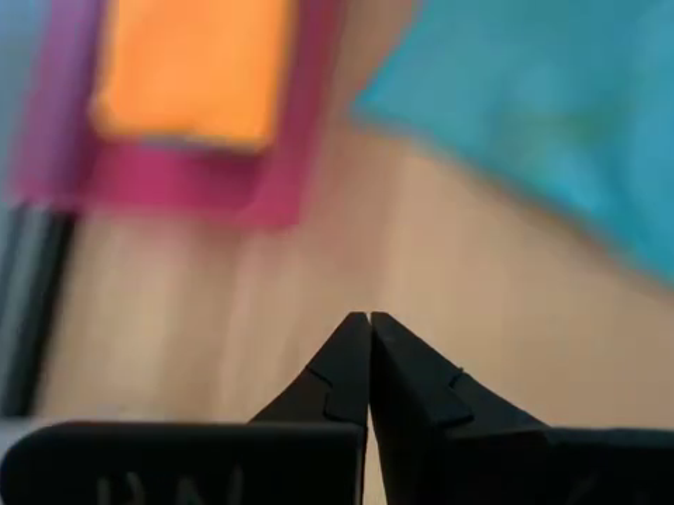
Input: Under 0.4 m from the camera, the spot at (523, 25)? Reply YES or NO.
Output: YES
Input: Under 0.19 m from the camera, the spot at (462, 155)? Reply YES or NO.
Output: NO
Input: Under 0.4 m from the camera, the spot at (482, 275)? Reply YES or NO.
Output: YES
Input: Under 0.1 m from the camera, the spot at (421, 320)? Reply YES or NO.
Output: NO
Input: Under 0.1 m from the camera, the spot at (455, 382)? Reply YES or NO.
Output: YES
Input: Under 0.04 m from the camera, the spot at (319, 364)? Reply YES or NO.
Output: NO
